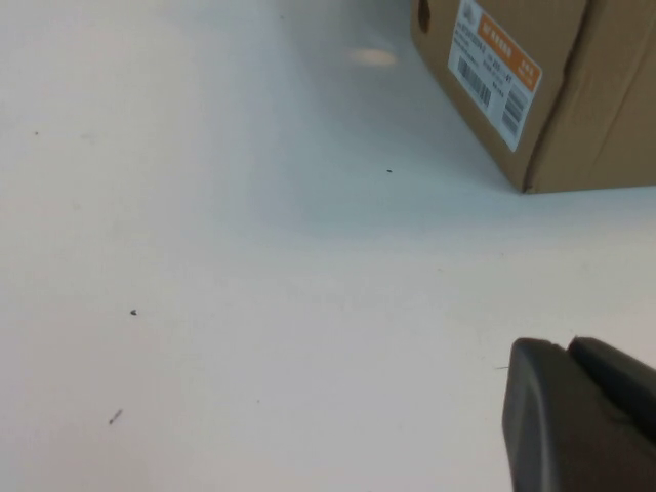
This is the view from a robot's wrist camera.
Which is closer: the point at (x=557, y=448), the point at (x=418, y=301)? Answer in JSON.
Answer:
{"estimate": "point at (x=557, y=448)"}
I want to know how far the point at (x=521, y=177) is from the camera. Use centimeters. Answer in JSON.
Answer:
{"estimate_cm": 35.8}
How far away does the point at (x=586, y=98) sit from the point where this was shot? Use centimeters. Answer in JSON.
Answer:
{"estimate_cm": 30.9}
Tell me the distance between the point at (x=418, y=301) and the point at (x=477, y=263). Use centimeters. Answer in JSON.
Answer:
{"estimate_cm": 4.6}
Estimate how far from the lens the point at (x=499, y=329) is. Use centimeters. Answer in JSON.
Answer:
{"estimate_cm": 29.6}
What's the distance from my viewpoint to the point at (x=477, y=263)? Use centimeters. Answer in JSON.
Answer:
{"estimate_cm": 33.1}
